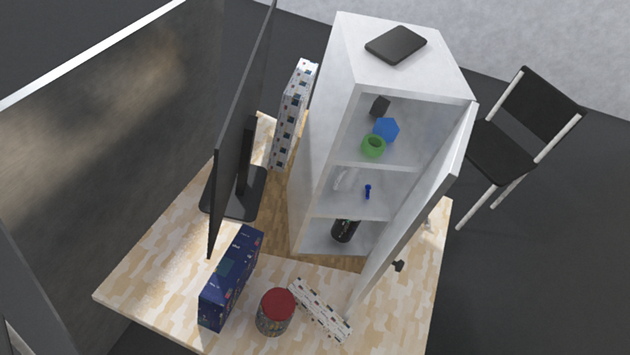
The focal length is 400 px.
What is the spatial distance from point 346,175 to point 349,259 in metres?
0.294

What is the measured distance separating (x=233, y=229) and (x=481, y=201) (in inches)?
64.34

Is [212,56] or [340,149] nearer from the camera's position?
[340,149]

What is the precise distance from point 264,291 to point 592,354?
204.6cm

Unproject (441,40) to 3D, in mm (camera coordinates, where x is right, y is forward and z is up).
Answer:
(272, 867, 295)

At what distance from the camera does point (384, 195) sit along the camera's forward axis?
1.064 meters

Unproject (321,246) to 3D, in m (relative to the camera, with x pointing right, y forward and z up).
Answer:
(0.019, 1.143, -0.197)

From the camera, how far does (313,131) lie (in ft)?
3.179

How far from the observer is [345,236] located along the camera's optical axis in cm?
113.6

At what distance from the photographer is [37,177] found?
32.67 inches

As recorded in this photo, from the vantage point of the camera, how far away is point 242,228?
0.961 meters

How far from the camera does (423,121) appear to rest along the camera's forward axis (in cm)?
89.6

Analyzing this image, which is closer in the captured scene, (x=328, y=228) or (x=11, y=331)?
(x=328, y=228)

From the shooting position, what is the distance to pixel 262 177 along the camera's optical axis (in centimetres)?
126.7

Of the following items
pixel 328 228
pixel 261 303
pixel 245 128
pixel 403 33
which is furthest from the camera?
pixel 328 228

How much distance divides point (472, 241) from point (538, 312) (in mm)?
503

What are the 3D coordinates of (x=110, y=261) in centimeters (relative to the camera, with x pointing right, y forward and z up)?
(-65.8, 129.4, -27.1)

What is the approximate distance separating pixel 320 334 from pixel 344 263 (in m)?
0.218

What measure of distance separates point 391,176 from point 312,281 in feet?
1.160

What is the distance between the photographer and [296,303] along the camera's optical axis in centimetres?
102.2

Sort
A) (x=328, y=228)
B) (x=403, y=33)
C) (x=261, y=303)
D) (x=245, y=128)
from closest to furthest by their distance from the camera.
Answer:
(x=403, y=33), (x=261, y=303), (x=245, y=128), (x=328, y=228)

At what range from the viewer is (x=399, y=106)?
1008 millimetres
